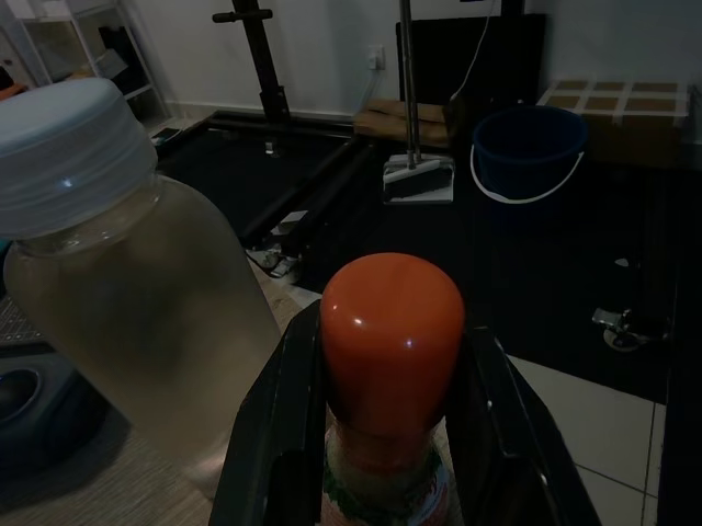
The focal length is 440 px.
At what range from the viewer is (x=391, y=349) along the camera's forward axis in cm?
7.4

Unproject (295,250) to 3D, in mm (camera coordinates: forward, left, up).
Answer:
(1092, 140, 30)

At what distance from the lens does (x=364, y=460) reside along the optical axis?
0.095 m

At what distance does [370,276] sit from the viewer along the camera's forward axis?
0.265ft

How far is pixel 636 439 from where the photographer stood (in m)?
0.771

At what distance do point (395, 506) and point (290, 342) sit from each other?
0.055 meters

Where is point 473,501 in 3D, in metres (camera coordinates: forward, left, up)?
(0.074, -0.020, -0.040)

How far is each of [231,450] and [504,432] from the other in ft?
0.135

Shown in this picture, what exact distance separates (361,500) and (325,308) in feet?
0.179

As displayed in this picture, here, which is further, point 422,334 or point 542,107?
point 542,107

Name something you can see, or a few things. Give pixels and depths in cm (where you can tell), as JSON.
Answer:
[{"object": "white lid", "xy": [68, 153]}, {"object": "red-orange cap", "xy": [392, 328], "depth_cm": 7.3}]

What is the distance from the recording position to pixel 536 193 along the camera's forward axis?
0.992 m

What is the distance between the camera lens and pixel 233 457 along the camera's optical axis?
2.56 inches

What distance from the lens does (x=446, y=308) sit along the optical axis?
0.074m

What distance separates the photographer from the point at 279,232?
1.188 m

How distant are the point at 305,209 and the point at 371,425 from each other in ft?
3.839

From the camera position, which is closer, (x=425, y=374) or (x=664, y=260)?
(x=425, y=374)

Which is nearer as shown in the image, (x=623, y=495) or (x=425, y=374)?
(x=425, y=374)
